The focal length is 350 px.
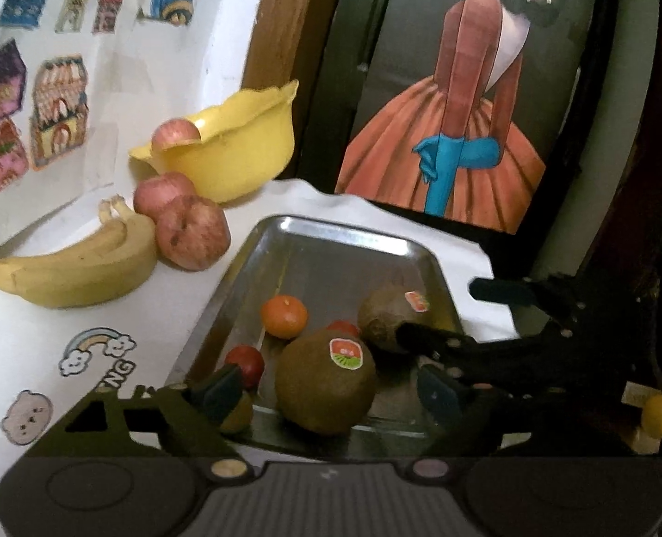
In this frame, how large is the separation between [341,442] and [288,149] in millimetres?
320

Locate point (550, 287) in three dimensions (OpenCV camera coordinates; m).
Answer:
(0.149, 0.011, 0.199)

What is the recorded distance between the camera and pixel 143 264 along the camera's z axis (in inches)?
9.60

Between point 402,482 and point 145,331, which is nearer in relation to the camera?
point 402,482

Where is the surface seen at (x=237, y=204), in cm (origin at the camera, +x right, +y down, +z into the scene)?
(-11.9, -8.2, 42.0)

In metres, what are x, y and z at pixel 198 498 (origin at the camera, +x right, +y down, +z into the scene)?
(-0.022, 0.037, 0.043)

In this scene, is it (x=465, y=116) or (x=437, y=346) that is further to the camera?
(x=465, y=116)

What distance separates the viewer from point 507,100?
0.716m

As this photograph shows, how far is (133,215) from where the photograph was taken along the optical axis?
275 millimetres

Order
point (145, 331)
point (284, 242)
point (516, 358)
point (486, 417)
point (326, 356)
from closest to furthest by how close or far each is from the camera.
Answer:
point (486, 417), point (516, 358), point (326, 356), point (145, 331), point (284, 242)

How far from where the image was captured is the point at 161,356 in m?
0.195

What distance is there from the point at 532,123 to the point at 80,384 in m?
1.028

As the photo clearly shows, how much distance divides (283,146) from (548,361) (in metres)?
0.335

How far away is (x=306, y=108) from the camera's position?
2.180ft

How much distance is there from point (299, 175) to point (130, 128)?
0.466m

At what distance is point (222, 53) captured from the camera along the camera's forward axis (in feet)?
1.493

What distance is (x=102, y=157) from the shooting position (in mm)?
307

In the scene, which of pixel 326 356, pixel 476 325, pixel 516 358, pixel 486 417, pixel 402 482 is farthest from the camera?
pixel 476 325

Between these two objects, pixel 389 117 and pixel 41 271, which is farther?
pixel 389 117

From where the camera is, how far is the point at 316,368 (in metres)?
0.168

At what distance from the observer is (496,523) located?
0.036 metres

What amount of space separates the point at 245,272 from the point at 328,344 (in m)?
0.136

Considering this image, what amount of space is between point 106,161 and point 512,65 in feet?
2.889
